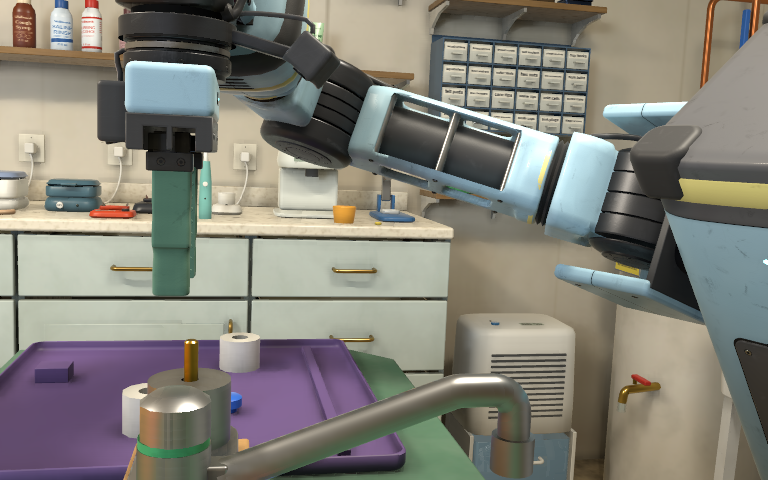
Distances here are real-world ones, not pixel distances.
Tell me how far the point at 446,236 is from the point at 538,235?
0.715 meters

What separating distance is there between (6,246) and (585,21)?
1754 millimetres

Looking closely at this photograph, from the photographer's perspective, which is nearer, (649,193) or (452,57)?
(649,193)

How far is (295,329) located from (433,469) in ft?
4.182

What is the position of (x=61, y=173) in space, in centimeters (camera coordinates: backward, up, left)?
(-213.1, 19.3, 93.5)

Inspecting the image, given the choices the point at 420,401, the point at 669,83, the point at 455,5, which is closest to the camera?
the point at 420,401

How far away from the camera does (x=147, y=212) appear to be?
1.853 metres

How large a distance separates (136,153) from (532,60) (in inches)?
47.87

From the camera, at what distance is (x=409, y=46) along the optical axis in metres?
2.289

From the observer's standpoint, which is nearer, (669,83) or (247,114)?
(247,114)

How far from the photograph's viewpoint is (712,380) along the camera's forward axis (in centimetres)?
198.8

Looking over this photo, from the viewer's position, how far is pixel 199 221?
1.720 m

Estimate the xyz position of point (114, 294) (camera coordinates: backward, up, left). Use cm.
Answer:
(-170.2, -12.6, 62.4)

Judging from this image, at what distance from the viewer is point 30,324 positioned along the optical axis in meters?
1.672

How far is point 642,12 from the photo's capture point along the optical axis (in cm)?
243.0

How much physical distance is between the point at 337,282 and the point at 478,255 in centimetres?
74.8

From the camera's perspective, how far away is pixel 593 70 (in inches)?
95.27

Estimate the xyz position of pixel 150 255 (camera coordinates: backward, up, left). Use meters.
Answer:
(-1.707, -0.036, 0.543)

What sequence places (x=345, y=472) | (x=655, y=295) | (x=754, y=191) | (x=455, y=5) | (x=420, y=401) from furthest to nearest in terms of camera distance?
(x=455, y=5) > (x=655, y=295) > (x=345, y=472) > (x=754, y=191) > (x=420, y=401)

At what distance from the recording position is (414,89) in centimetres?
230.8

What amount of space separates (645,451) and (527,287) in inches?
24.95

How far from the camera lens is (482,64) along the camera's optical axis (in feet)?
7.240
